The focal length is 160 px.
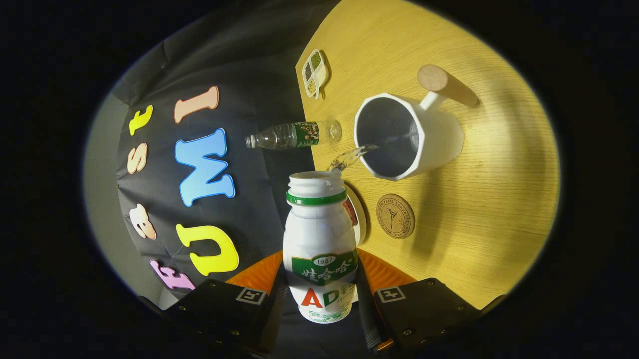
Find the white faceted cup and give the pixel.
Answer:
[407,135]

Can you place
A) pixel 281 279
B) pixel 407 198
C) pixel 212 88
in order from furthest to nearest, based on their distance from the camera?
pixel 212 88 > pixel 407 198 > pixel 281 279

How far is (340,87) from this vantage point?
311 millimetres

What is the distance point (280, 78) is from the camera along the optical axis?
64.7 centimetres

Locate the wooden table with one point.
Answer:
[479,239]

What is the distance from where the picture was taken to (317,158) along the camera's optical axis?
23.29 inches

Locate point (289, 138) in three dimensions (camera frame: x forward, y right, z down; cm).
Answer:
(32.3, -7.1, -11.4)

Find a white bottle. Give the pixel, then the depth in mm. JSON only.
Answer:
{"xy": [320, 239], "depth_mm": 95}

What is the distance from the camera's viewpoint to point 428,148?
0.101 m

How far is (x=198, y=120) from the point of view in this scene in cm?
55.6

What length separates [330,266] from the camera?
0.311ft

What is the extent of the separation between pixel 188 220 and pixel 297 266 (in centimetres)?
78.1

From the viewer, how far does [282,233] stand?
26.39 inches

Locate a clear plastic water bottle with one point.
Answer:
(295,135)

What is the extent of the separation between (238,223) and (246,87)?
75.0cm

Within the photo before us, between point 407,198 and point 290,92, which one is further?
point 290,92

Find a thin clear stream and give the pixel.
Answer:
(352, 157)

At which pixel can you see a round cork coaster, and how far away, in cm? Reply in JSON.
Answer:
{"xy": [395, 216], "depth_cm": 28.0}

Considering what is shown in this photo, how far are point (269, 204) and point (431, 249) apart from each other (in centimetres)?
60.4

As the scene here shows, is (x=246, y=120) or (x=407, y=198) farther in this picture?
(x=246, y=120)

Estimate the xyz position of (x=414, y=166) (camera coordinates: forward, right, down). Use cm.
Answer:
(10.9, 6.8, -1.7)

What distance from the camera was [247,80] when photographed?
23.72 inches

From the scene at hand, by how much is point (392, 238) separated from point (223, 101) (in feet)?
2.990
